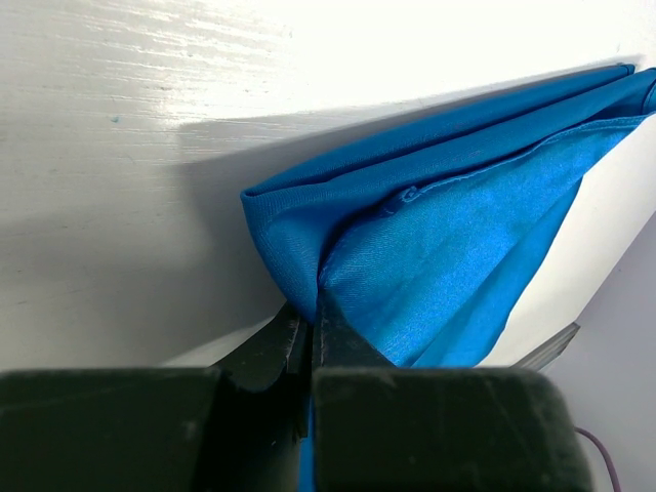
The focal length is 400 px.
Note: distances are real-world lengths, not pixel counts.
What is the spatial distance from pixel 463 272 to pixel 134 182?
0.510ft

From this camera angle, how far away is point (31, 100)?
6.9 centimetres

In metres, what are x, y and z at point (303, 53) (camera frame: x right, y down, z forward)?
(-0.006, -0.048, 0.096)

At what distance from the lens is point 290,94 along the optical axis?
0.100 meters

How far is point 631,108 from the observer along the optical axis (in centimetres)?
21.8

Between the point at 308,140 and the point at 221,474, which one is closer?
the point at 221,474

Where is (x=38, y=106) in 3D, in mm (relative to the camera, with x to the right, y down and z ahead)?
(-52, -26, 70)

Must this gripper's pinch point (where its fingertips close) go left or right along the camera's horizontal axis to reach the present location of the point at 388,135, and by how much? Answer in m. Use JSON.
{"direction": "right", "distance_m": 0.025}

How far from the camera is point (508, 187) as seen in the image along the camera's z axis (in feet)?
0.623

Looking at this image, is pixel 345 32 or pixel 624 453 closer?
pixel 345 32

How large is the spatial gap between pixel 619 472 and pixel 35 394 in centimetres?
90.2

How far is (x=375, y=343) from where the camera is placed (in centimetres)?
17.3

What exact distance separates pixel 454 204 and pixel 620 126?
12.6 centimetres

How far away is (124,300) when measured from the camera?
104 millimetres

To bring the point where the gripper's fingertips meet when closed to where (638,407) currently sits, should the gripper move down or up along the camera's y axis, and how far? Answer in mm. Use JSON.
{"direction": "down", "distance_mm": 234}

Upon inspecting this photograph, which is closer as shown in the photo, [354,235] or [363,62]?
[363,62]

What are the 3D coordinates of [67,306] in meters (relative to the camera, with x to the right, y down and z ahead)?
(-0.063, 0.013, 0.095)

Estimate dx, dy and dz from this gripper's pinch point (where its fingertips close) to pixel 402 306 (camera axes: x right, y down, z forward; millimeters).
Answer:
(37, 8, 27)

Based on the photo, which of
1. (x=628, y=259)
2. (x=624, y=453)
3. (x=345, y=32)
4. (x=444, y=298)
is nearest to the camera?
(x=345, y=32)

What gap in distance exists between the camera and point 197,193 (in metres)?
0.099

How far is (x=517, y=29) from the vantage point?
0.459ft

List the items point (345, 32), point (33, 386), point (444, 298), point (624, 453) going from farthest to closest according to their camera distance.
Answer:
point (624, 453)
point (444, 298)
point (345, 32)
point (33, 386)

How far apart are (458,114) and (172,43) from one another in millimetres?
103

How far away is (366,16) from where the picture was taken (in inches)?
3.96

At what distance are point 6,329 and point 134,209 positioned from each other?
3.9 cm

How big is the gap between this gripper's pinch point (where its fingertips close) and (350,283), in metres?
0.015
